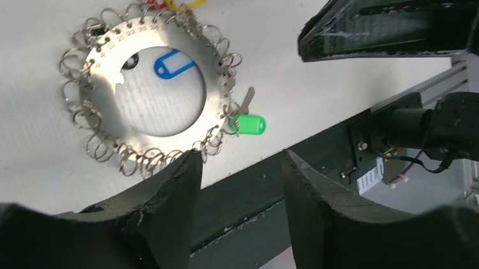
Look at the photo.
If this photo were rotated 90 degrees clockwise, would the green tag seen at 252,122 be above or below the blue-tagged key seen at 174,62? below
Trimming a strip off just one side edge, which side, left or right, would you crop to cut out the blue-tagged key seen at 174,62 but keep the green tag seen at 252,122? left
